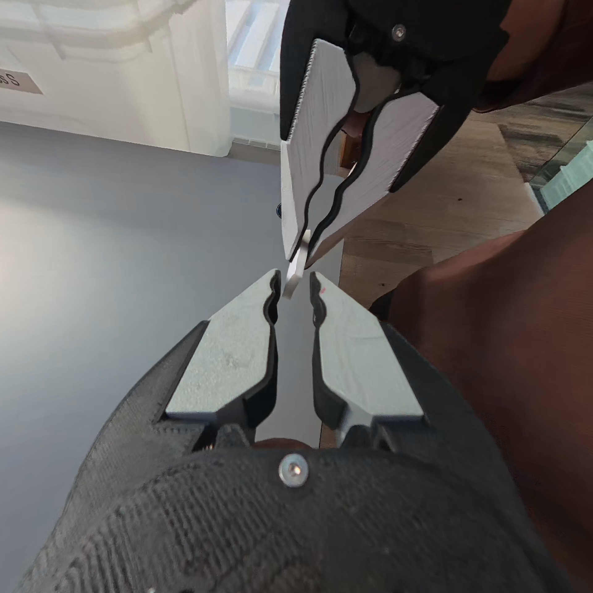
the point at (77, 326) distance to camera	205 mm
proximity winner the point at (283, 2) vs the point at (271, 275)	the point at (271, 275)
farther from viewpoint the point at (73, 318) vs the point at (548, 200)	the point at (548, 200)
